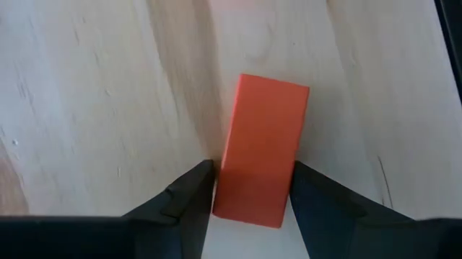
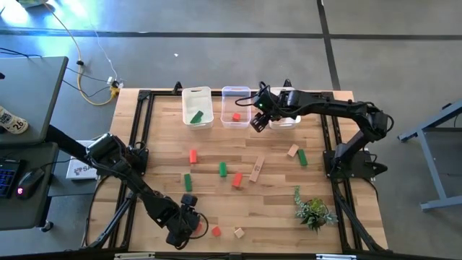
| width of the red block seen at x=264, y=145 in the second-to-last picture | 2.7 centimeters |
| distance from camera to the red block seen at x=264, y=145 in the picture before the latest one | 9.2 centimeters |
